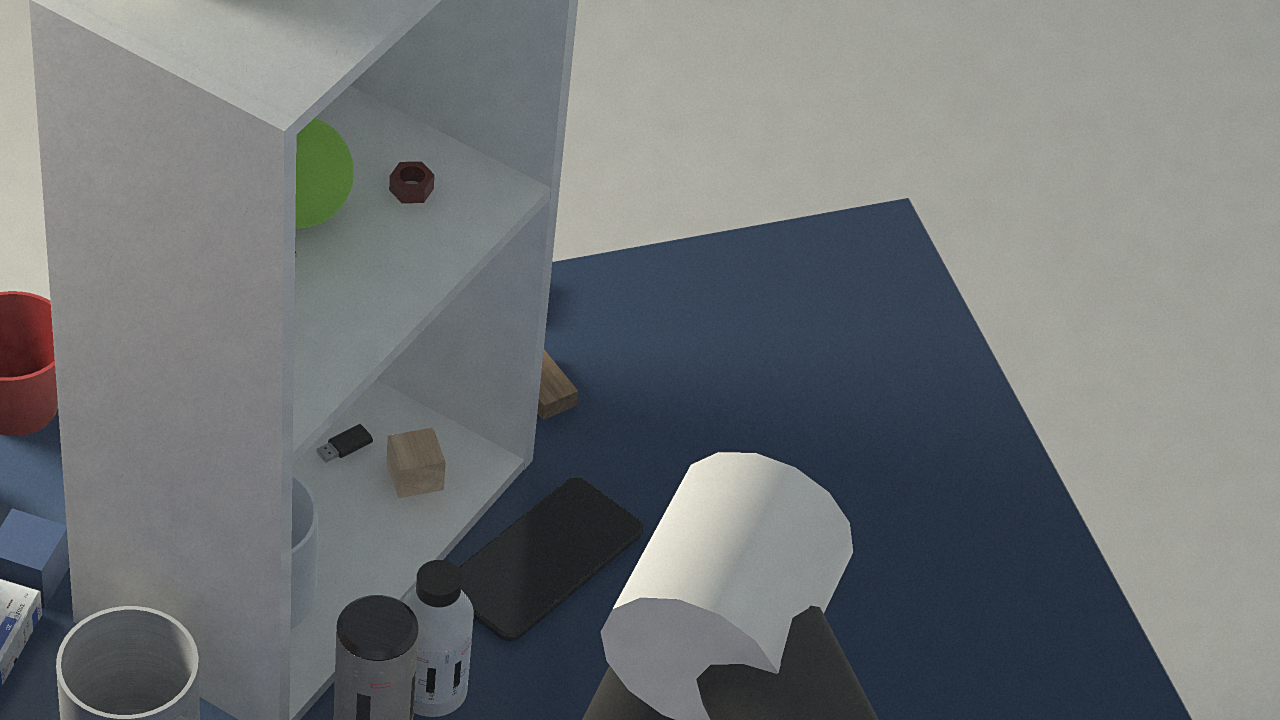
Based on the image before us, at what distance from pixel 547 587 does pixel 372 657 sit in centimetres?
23.5

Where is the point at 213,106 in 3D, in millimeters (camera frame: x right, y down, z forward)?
(-234, -139, 1710)

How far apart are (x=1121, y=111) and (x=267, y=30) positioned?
1.997 metres

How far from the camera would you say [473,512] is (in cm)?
224.6

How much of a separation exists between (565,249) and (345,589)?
120.8 cm

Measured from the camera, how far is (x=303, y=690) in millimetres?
2127

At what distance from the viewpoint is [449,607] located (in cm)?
206.6

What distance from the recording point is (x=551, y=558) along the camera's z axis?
7.309 ft

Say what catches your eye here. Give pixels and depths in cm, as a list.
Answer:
- USB stick (345, 443): 226.8 cm
- phone (546, 557): 222.8 cm

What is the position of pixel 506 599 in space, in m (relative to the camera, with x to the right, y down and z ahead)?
(-0.094, 0.169, 2.199)

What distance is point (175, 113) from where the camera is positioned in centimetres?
173.4

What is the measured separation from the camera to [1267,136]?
11.745 ft

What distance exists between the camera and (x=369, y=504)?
2.242m

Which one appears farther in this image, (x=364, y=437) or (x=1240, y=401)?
(x=1240, y=401)

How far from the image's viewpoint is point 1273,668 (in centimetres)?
305.7

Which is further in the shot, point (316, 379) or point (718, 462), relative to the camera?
point (316, 379)

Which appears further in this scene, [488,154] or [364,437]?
[364,437]

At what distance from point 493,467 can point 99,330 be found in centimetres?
43.7
